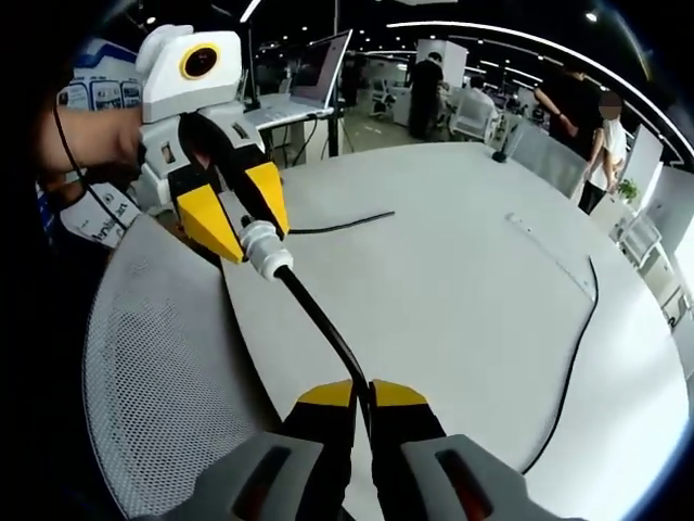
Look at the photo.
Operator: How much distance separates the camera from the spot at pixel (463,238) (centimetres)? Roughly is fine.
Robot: 39cm.
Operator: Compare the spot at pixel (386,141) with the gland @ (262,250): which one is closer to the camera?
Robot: The gland @ (262,250).
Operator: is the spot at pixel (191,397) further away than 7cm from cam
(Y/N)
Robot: Y.
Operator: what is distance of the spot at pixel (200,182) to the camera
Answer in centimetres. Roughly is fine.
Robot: 10cm.
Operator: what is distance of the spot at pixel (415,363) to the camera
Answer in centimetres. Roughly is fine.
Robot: 24cm.
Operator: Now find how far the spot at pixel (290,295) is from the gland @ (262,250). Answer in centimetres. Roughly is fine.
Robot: 21cm.
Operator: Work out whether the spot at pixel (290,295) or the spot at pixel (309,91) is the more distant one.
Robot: The spot at pixel (309,91).
